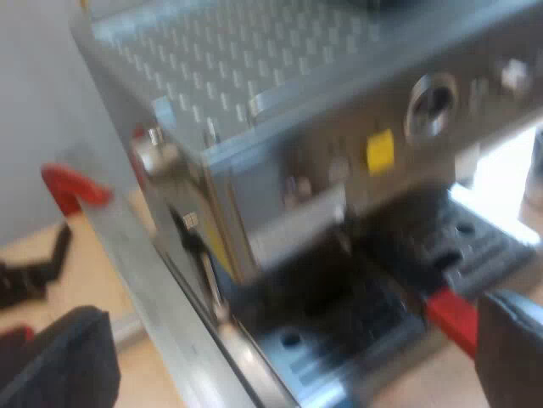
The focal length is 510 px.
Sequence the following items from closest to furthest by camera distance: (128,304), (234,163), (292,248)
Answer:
(234,163) < (292,248) < (128,304)

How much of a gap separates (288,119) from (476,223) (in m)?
0.335

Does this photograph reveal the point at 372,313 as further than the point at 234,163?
Yes

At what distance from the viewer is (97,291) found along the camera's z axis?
629 millimetres

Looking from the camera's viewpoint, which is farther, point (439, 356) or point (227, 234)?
point (439, 356)

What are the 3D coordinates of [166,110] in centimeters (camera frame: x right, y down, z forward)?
(-7.1, -6.8, 32.6)

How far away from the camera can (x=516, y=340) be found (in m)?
0.092

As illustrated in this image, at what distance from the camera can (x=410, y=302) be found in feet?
1.101

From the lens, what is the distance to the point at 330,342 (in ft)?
1.537

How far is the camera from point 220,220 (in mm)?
288

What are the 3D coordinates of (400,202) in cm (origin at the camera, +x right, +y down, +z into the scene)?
(13.8, -1.6, 58.2)

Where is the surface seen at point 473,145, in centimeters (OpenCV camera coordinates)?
(14.2, -5.2, 37.6)

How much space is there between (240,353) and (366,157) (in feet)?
0.808

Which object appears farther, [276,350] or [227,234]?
[276,350]

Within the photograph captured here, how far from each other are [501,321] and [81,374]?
78 millimetres

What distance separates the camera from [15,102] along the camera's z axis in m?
0.651

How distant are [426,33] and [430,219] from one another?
272 millimetres

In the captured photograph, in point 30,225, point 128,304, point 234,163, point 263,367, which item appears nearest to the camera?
point 234,163

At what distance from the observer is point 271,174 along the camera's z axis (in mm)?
286

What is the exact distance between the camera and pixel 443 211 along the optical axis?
563mm

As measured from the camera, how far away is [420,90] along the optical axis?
31.7cm

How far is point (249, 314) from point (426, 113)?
26.8 centimetres

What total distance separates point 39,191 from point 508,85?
0.618m
